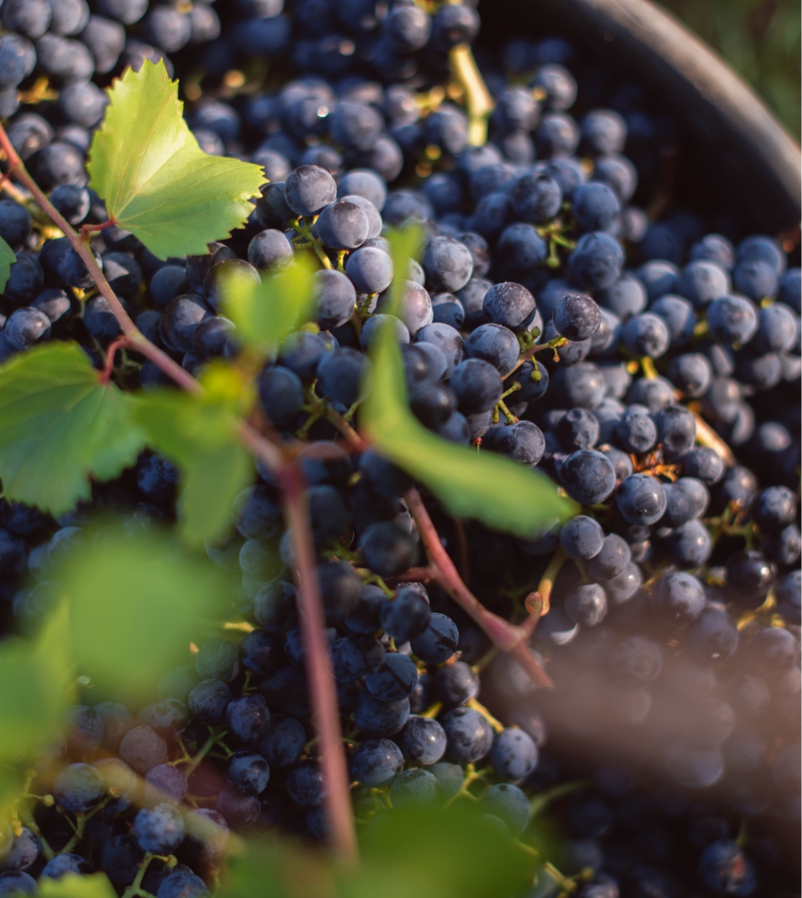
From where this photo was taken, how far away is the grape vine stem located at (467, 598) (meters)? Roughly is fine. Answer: 0.26
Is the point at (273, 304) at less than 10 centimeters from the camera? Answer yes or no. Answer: No.
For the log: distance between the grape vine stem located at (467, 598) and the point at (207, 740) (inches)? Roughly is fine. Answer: 3
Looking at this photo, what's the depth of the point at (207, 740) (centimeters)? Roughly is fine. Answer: 29
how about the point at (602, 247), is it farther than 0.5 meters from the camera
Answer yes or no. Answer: No.
